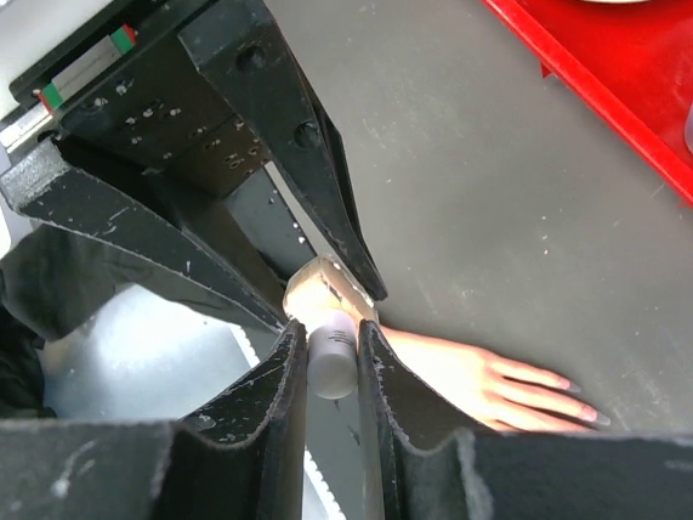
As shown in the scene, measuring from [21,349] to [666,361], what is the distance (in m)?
0.726

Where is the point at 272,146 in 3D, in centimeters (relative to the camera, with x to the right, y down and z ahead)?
(-2.3, -3.5, 14.6)

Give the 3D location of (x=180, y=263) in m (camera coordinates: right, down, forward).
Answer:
(-0.056, 0.001, 0.161)

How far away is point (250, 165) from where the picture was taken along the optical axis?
19.9cm

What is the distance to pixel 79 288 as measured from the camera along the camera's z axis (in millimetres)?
599

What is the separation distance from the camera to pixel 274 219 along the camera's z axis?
503 mm

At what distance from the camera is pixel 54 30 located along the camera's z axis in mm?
116

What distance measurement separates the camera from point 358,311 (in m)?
0.169

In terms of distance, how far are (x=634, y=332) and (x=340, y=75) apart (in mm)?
351

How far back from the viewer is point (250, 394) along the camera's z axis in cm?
8.9

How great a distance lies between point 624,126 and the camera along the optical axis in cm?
30.6

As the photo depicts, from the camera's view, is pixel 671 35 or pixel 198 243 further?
pixel 671 35

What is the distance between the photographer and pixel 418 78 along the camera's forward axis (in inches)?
17.48

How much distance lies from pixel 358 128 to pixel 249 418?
42.3 centimetres

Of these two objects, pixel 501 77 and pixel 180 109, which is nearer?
pixel 180 109

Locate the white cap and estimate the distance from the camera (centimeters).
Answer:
(330,349), 11.9 centimeters

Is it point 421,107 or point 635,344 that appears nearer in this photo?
point 635,344

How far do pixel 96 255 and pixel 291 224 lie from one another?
0.268 m
